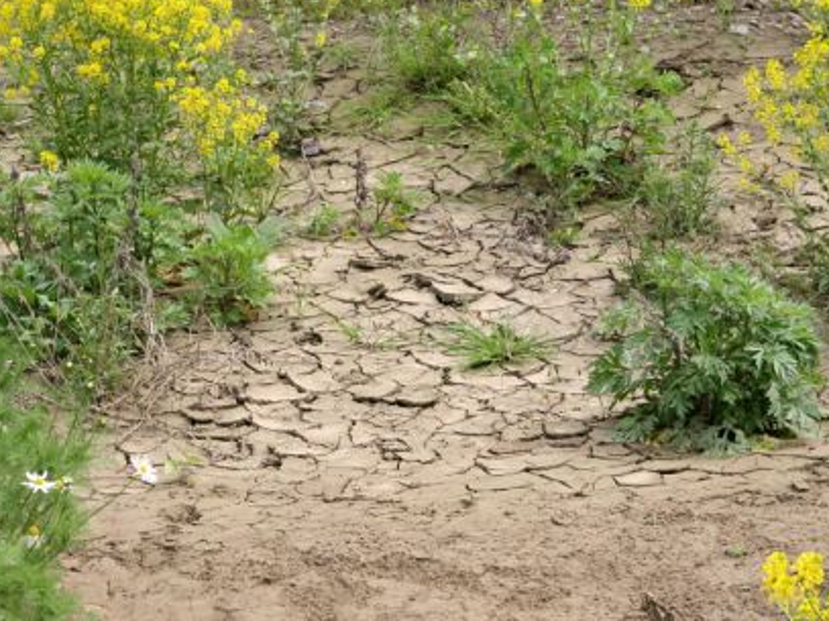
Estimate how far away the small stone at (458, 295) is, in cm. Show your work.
Opposite edges: (431, 292), (481, 294)
Actual span ≈ 15.9 cm
Span in pixels = √((481 - 431)² + (294 - 292)²) = 50 px
Focal length ≈ 1890 px
Distance from the camera = focal length · actual span / span in pixels = 1890 · 15.9 / 50 = 601.0 cm
